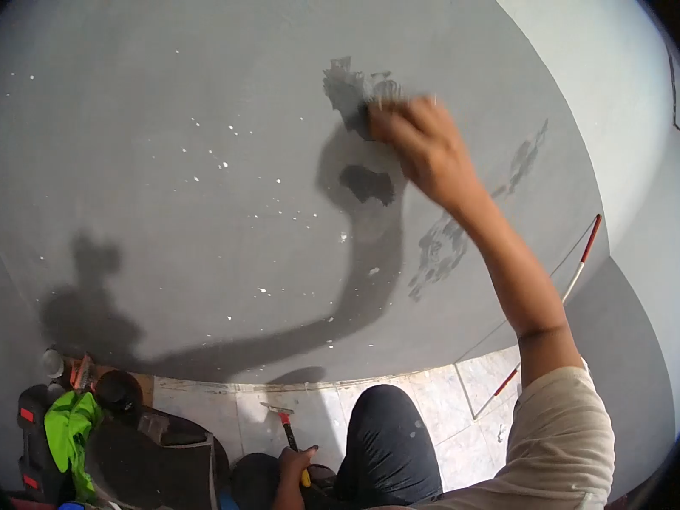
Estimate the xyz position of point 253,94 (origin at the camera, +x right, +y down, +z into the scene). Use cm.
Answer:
(-9.0, -17.2, 22.9)

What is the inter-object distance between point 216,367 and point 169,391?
210mm

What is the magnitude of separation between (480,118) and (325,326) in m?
0.53

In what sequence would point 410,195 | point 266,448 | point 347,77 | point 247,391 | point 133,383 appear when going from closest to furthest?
point 347,77 → point 410,195 → point 133,383 → point 266,448 → point 247,391

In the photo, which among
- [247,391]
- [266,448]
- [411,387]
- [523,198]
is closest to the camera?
[523,198]

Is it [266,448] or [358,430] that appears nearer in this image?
[358,430]

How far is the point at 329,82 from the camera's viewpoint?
239mm

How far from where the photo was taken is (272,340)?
601 mm

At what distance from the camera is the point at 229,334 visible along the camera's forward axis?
0.54 metres

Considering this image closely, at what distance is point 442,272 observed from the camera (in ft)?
1.83

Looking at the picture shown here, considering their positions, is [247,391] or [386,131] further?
[247,391]

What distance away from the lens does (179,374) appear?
64.7cm

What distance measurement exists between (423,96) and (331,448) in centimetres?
101.4

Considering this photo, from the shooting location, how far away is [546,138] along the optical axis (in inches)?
13.54

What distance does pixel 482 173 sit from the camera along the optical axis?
378mm

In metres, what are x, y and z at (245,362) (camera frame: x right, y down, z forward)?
(-0.269, 0.312, 0.673)

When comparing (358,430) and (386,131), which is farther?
(358,430)

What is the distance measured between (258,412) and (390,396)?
0.48m

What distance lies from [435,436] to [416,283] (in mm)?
861

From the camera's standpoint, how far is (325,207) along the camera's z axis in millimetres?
361

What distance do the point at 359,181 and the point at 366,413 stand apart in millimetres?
506

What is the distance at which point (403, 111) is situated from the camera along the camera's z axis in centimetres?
22.7

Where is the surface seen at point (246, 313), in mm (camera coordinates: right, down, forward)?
(-190, 121, 499)
